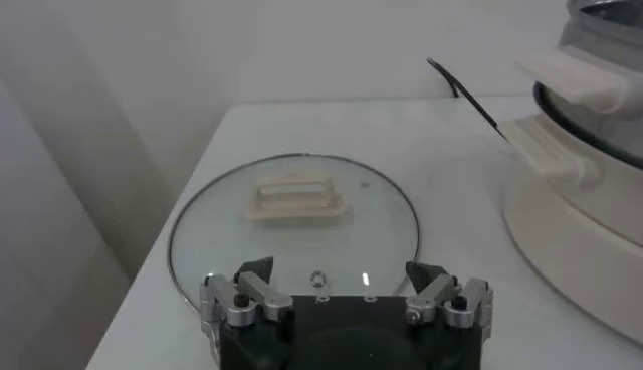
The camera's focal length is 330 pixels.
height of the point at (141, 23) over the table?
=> 5.9 inches
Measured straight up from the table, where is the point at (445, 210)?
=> 0.0 inches
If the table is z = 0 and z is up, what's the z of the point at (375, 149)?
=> 0.0 inches
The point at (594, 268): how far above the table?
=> 2.2 inches
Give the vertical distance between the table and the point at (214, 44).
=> 4.4 inches
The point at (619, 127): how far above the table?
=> 6.3 inches
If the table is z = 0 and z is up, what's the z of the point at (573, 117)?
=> 5.9 inches
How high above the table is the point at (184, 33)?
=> 5.1 inches
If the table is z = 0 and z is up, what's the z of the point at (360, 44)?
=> 3.9 inches
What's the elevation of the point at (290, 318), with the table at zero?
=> 6.1 inches
